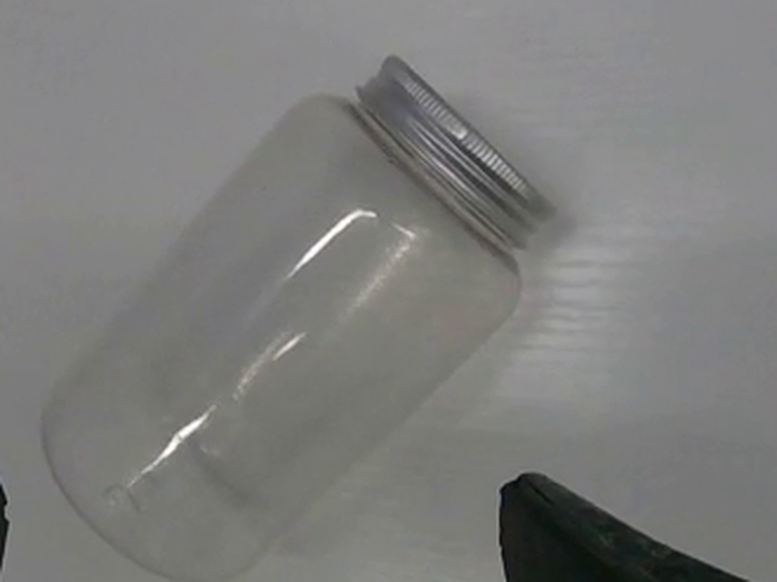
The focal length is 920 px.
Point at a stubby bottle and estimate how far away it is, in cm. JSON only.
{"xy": [288, 359], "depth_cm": 22.3}
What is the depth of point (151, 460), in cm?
23.2
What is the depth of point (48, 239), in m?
0.30
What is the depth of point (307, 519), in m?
0.28
